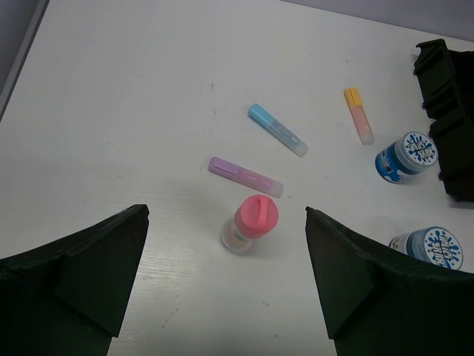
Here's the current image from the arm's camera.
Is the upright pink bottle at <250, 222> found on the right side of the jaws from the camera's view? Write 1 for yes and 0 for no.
1
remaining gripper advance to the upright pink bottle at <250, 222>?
Approx. 72 millimetres.
